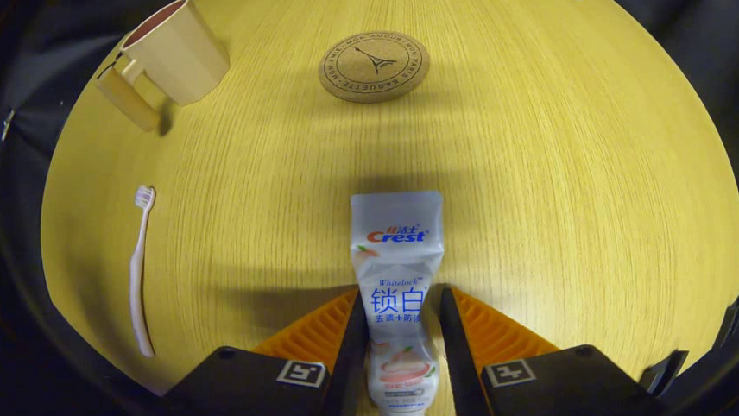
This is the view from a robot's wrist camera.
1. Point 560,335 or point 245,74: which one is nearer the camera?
Point 560,335
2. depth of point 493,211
15.8cm
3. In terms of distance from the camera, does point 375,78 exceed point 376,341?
Yes
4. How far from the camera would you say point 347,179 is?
17.6cm
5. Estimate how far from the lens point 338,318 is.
12.1cm
